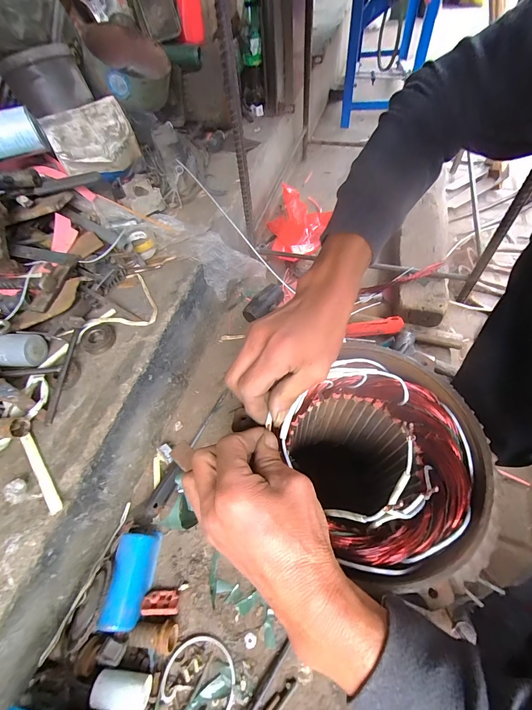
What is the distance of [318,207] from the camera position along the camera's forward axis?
1.032 m

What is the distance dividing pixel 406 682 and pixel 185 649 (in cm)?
39.5

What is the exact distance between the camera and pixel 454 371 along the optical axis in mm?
619

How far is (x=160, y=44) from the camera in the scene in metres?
0.765

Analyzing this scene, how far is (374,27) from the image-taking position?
188.0cm

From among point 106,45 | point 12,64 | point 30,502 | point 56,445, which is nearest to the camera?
point 30,502

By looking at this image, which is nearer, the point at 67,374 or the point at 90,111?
the point at 67,374

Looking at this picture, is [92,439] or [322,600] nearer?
[322,600]

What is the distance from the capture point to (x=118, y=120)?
2.030 ft

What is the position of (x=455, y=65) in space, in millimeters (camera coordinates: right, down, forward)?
(161, -246, 260)

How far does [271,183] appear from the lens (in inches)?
37.28

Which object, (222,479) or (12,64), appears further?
(12,64)

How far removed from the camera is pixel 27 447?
0.414 m

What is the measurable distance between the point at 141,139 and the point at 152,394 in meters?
0.599

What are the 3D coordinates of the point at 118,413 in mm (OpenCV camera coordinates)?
(-218, 87, 452)

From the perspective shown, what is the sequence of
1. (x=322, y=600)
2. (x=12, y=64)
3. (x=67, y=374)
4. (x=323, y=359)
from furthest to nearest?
(x=12, y=64) > (x=67, y=374) > (x=323, y=359) > (x=322, y=600)

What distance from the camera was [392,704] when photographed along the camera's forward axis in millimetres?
166

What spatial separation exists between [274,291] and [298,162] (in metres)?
0.751

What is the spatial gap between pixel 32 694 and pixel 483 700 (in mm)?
505

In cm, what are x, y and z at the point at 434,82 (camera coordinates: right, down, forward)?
(14.7, -23.7, 26.7)

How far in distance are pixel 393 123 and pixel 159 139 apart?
0.592 m

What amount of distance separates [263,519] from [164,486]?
386 mm

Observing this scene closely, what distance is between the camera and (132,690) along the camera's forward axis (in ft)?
1.250
